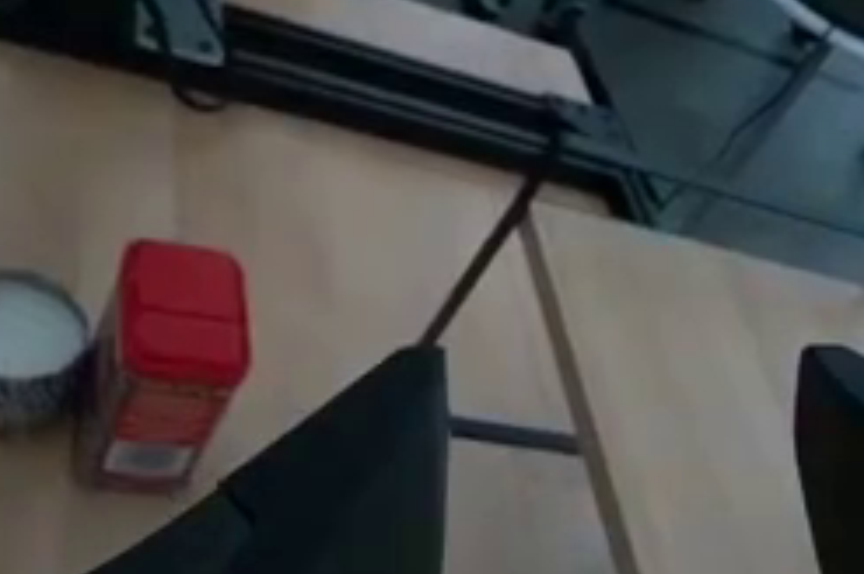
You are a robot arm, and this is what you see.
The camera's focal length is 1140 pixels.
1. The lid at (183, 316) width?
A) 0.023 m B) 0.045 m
B
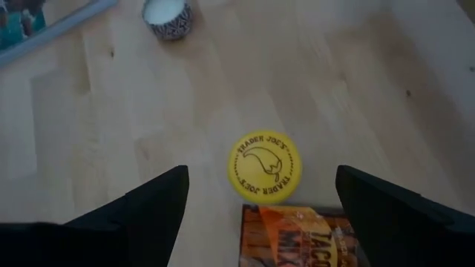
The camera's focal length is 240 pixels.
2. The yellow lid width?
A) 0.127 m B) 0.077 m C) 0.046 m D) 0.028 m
C
